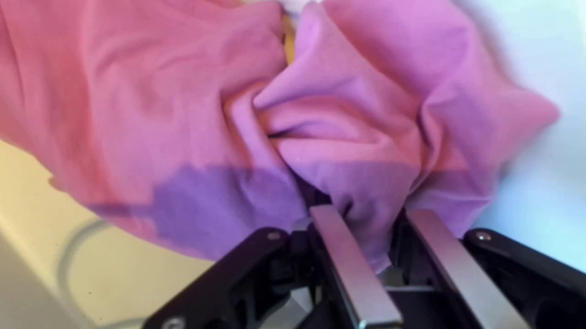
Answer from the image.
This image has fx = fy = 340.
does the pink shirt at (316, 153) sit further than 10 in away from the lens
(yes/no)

No

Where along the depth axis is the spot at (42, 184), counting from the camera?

8.8 in

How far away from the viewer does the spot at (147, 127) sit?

6.4 in

